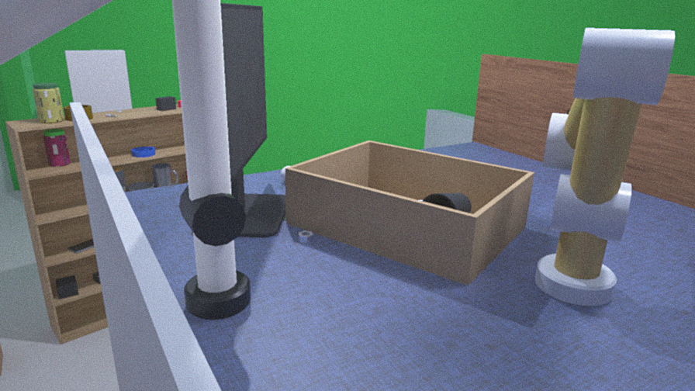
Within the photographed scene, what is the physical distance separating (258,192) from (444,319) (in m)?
0.63

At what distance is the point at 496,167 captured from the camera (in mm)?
1022

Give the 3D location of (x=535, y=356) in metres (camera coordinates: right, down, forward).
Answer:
(0.244, 0.209, 0.639)

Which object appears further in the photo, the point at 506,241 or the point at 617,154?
the point at 506,241

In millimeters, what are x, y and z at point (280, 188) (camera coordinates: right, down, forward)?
(-168, -18, 1229)

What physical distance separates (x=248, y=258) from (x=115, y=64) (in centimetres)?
209.1

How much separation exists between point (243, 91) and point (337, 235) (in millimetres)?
344

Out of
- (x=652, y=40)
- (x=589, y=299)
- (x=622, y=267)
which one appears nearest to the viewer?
(x=652, y=40)

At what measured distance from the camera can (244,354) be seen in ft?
2.06

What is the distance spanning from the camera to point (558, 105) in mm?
1423

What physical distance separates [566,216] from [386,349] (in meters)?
0.34

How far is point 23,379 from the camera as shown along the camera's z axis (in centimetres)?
186.0

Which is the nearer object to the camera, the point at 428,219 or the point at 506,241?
the point at 428,219

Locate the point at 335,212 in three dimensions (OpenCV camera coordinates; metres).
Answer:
(-0.023, 0.033, 0.929)

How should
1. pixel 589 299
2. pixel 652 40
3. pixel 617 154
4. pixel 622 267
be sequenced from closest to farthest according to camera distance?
pixel 652 40
pixel 617 154
pixel 589 299
pixel 622 267

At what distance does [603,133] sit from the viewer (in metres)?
0.65

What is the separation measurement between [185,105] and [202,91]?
3.0 centimetres

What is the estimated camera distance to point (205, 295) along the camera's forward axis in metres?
0.69

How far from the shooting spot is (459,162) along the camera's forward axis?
42.08 inches

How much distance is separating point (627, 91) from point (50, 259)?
6.890 feet

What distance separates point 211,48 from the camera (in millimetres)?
594

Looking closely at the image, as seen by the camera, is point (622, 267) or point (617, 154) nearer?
point (617, 154)

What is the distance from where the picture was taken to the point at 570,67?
4.498ft
